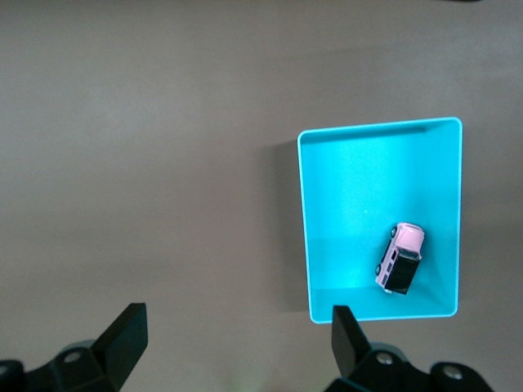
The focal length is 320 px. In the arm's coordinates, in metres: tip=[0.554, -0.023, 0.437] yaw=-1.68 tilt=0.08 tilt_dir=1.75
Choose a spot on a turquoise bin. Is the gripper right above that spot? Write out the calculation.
Turquoise bin: at (371, 177)
Spot straight below the gripper: (273, 198)
Offset right in the picture ≈ 0.172 m
Offset up in the picture ≈ 0.037 m
Picture right, in the arm's axes = (cos(yaw), sin(yaw)) = (cos(-1.68), sin(-1.68)) = (-0.109, -0.994)
Picture up, in the arm's axes = (-sin(yaw), cos(yaw)) = (0.994, -0.109)
Move = offset right × picture right + offset up × picture up = 0.172 × (-0.109, -0.994) + 0.037 × (0.994, -0.109) = (0.018, -0.175) m
Target = tip + move = (0.554, -0.023) + (0.018, -0.175) = (0.572, -0.198) m
Distance to move = √(0.018² + (-0.175)²) = 0.176 m
Lined up (within 0.02 m)? 0.176 ≥ 0.02, so no
